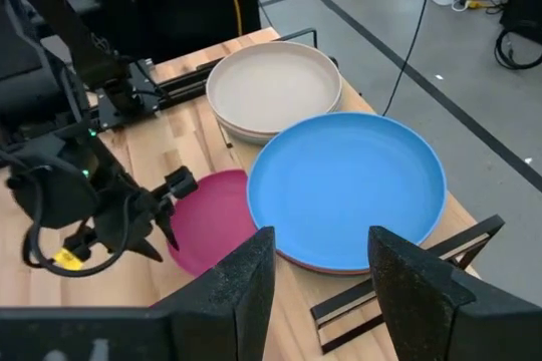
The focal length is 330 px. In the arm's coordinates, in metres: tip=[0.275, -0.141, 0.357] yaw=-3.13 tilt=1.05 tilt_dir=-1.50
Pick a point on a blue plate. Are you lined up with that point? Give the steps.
Blue plate: pixel (347, 189)
Going straight down, the gripper lands at: (330, 354)
Offset right in the picture ~ 0.029 m
Offset up in the picture ~ 0.165 m
Picture right, in the arm's axes = (cos(yaw), sin(yaw)) = (cos(-3.13), sin(-3.13)) = (-1.000, -0.012)
Picture up, in the arm's axes = (-sin(yaw), cos(yaw)) = (0.012, -1.000)
Move = offset right * picture right + offset up * picture up = 0.029 * (-1.000, -0.012) + 0.165 * (0.012, -1.000) = (-0.027, -0.165) m
New position = tip + move = (0.275, -0.141) + (-0.027, -0.165) = (0.248, -0.306) m
Distance to move = sqrt((-0.027)**2 + (-0.165)**2) = 0.167 m
Lined up (within 0.02 m)? 0.167 >= 0.02, so no
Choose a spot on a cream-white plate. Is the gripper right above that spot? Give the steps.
Cream-white plate: pixel (275, 89)
Going straight down, the gripper lands at: (330, 354)
Offset right in the picture ~ -0.061 m
Offset up in the picture ~ 0.375 m
Picture right, in the arm's axes = (cos(yaw), sin(yaw)) = (cos(-3.13), sin(-3.13)) = (-1.000, -0.012)
Picture up, in the arm's axes = (-sin(yaw), cos(yaw)) = (0.012, -1.000)
Move = offset right * picture right + offset up * picture up = -0.061 * (-1.000, -0.012) + 0.375 * (0.012, -1.000) = (0.066, -0.374) m
New position = tip + move = (0.275, -0.141) + (0.066, -0.374) = (0.341, -0.515) m
Distance to move = sqrt(0.066**2 + (-0.374)**2) = 0.380 m
Lined up (within 0.02 m)? 0.380 >= 0.02, so no
